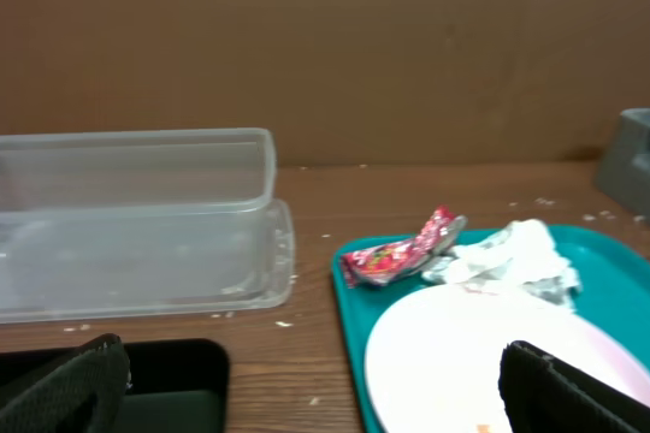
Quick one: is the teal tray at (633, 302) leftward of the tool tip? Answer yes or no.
No.
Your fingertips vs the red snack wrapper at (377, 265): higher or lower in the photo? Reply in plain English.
In the photo, the fingertips appear lower than the red snack wrapper at (377, 265).
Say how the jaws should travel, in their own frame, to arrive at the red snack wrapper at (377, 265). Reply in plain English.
Go 0.058 m to the right, 0.129 m down and 0.239 m forward.
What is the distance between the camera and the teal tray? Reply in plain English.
I'd estimate 0.351 m.
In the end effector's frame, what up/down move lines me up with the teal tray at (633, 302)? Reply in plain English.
The up/down move of the end effector in its own frame that lines it up with the teal tray at (633, 302) is 0.151 m down.
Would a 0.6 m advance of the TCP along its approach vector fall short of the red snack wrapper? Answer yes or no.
No.
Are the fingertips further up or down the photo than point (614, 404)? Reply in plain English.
The fingertips are further up in the photo.
